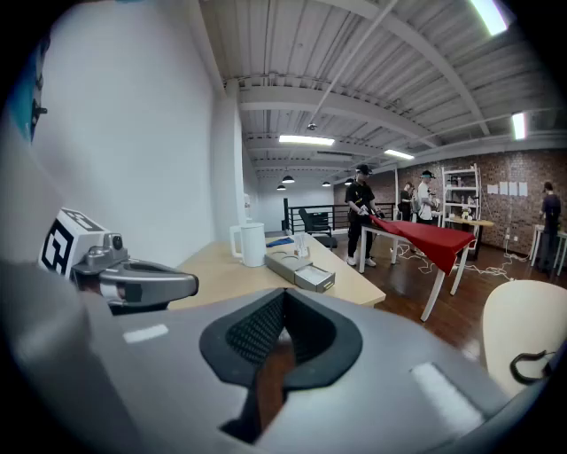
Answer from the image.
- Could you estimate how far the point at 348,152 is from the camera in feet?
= 12.6
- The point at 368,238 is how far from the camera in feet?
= 6.2
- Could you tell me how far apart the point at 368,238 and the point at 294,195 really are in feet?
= 13.0
